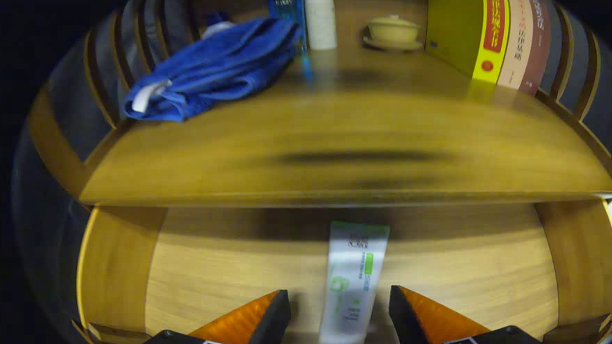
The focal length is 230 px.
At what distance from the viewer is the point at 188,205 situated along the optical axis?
0.12 metres

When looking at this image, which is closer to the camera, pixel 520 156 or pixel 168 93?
pixel 520 156

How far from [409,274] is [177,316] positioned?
0.26 m

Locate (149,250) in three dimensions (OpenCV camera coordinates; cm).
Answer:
(-21.6, 10.6, 23.2)

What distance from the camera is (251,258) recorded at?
0.693 ft

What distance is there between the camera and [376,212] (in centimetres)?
22.4

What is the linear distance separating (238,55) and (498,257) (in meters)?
0.35

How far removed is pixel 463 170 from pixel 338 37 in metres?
0.37

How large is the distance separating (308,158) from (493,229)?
0.23 m

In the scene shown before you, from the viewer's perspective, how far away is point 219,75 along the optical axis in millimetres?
174

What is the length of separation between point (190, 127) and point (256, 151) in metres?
0.10

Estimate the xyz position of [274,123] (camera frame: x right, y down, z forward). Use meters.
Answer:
(-0.023, -0.039, 0.156)

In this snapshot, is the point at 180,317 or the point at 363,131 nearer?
the point at 363,131

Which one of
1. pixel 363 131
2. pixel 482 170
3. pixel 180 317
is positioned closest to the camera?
pixel 482 170

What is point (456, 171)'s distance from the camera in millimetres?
100

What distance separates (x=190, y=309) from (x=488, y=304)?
0.31 metres

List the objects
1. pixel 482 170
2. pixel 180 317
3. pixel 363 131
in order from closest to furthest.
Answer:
pixel 482 170 < pixel 363 131 < pixel 180 317

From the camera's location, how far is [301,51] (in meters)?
0.33

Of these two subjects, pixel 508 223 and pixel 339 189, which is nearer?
pixel 339 189

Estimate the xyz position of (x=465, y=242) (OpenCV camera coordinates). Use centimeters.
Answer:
(16.3, 7.9, 18.0)

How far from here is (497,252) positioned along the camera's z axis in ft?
0.53

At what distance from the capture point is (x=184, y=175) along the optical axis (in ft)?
0.44

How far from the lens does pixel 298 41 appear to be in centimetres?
28.4
